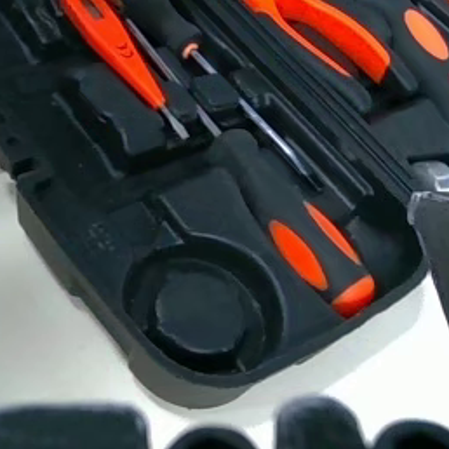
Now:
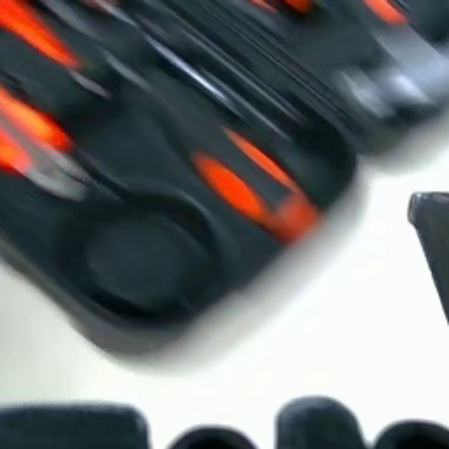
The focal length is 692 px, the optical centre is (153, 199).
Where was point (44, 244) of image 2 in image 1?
[112, 282]
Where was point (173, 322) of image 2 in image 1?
[230, 382]
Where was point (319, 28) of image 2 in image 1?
[404, 112]
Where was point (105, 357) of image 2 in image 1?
[160, 405]
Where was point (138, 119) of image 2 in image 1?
[218, 173]
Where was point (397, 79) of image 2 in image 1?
out of view
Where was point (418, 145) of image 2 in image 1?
out of view
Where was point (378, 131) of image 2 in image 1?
out of view
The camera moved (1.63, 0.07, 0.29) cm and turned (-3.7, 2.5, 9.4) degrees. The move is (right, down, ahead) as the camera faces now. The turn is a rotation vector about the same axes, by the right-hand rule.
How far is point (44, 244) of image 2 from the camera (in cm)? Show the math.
In image 1: (112, 282)
Lens distortion: small
Corrected for the turn = (112, 282) rotated by (3.7, -2.5, -9.4) degrees = (93, 245)
Disparity in x = 93 - 44 = 49 px
Pixels from centre = 93 - 153 = -60 px
Depth = (focal length × move right - pixels from centre × move ahead) / disparity = (692 × 1.63 - (-60) × 0.29) / 49 = (1127.96 - (-17.4)) / 49 = 1145.36 / 49 = 23.4 cm
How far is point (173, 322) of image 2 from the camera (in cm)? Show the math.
In image 1: (230, 382)
Lens distortion: small
Corrected for the turn = (230, 382) rotated by (3.7, -2.5, -9.4) degrees = (223, 322)
Disparity in x = 223 - 173 = 50 px
Pixels from centre = 223 - 153 = 70 px
Depth = (focal length × move right - pixels from centre × move ahead) / disparity = (692 × 1.63 - 70 × 0.29) / 50 = (1127.96 - 20.3) / 50 = 1107.66 / 50 = 22.2 cm
